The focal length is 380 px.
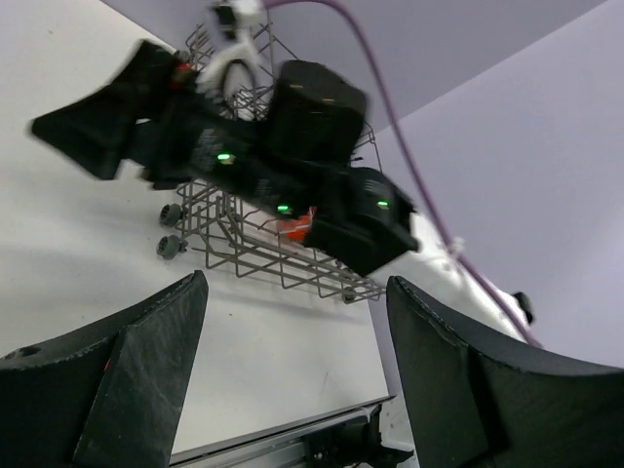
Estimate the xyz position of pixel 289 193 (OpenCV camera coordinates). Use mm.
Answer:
(-16, -33, 294)

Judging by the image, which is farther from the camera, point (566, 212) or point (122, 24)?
point (566, 212)

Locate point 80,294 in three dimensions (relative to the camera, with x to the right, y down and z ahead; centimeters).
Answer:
(-26.8, 6.8, 44.0)

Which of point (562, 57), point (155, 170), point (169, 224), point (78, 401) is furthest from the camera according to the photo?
point (562, 57)

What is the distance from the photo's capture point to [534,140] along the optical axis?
84.7 cm

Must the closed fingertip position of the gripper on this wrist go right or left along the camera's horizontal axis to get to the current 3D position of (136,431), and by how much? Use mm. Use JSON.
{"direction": "left", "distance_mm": 36}

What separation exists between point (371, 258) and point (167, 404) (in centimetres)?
21.2

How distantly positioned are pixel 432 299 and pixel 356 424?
0.649 meters

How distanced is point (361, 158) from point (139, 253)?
757mm

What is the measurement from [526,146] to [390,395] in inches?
25.93

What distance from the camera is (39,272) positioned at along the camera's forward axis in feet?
1.363

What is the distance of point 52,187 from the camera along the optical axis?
0.459 metres

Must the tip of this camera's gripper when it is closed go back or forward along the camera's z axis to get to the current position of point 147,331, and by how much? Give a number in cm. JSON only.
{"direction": "back", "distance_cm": 5.2}

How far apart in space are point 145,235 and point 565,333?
0.793m

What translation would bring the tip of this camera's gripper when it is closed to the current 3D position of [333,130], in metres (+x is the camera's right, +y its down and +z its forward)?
(0.022, -0.089, 0.107)

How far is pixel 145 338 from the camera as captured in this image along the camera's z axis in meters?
0.096

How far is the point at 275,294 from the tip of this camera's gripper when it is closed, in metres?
0.572

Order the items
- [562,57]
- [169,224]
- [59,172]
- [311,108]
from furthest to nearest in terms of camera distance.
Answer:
[562,57] > [169,224] > [59,172] > [311,108]

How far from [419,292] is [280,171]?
19.3 centimetres

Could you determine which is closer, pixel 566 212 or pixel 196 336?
pixel 196 336

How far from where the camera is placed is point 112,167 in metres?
0.275

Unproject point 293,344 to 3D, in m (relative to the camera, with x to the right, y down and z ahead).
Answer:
(-0.030, 0.199, 0.702)

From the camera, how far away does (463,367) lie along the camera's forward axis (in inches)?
2.99

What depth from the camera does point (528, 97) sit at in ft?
2.857

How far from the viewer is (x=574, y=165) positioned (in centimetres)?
79.0

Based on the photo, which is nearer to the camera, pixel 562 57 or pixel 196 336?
pixel 196 336

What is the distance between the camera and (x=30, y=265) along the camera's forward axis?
41.1 centimetres
